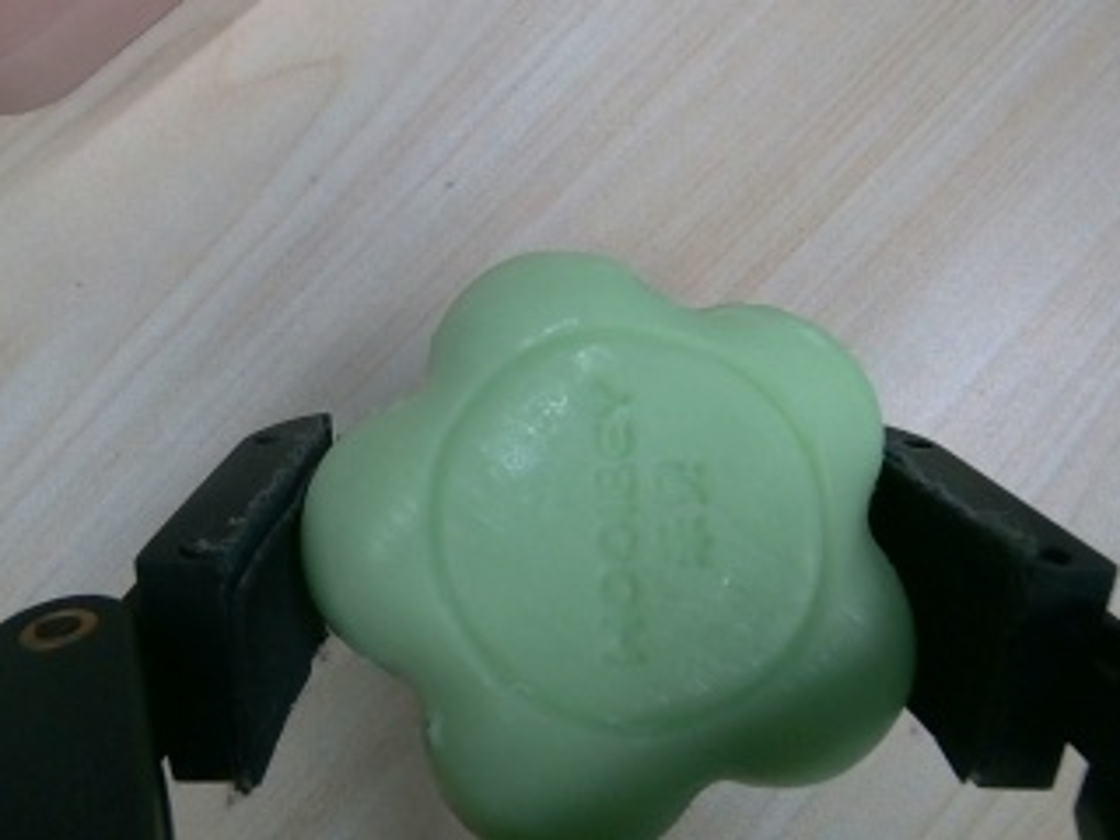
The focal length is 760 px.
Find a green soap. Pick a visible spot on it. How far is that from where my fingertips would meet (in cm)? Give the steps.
Where the fingertips would meet: pixel (579, 470), depth ≈ 11.4 cm
Green soap: pixel (593, 554), depth ≈ 7.0 cm
Ahead = object depth - fingertip depth = 7.0 - 11.4 = -4.4 cm
Right of the fingertips ≈ -0.2 cm
Down from the fingertips ≈ 0.5 cm
Distance = sqrt(ahead^2 + right^2 + down^2) = sqrt((-4.4)^2 + (-0.2)^2 + 0.5^2) = 4.4 cm
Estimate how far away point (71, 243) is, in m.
0.140
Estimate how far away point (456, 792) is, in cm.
7.2
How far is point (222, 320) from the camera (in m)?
0.139
